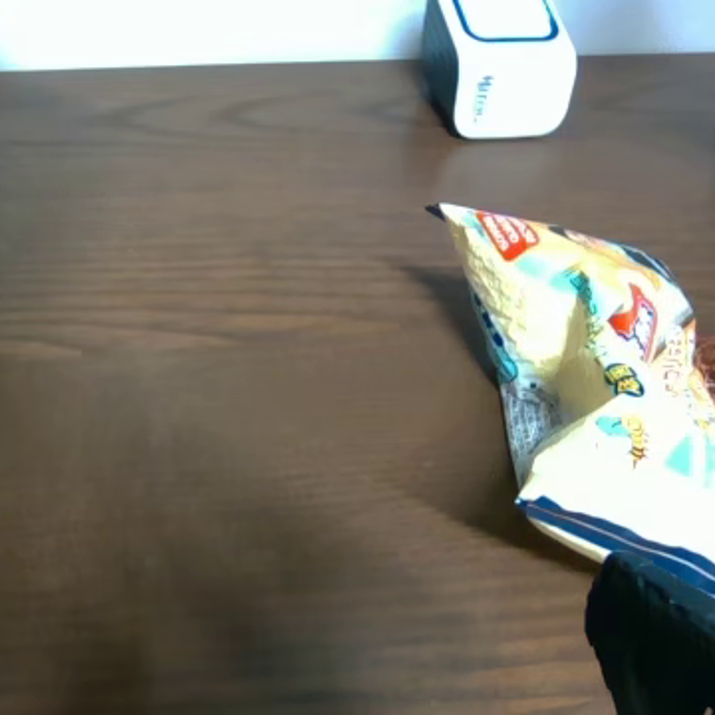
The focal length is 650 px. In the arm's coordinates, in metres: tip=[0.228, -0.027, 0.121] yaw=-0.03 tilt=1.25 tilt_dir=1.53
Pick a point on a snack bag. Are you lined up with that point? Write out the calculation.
Snack bag: pixel (636, 485)
Going straight down, the gripper lands: below the picture
Error right in the picture ≈ 0.105 m
Error up in the picture ≈ 0.060 m
Picture right, in the arm's axes = (cos(yaw), sin(yaw)) = (cos(-0.03), sin(-0.03)) = (1.000, -0.030)
Picture up, in the arm's axes = (-sin(yaw), cos(yaw)) = (0.030, 1.000)
Move = error right * picture right + error up * picture up = 0.105 * (1.000, -0.030) + 0.060 * (0.030, 1.000) = (0.107, 0.057) m
Goal = tip + move = (0.228, -0.027) + (0.107, 0.057) = (0.335, 0.030) m
Distance to move = sqrt(0.107^2 + 0.057^2) = 0.121 m
Lined up (within 0.02 m)? 0.121 >= 0.02, so no
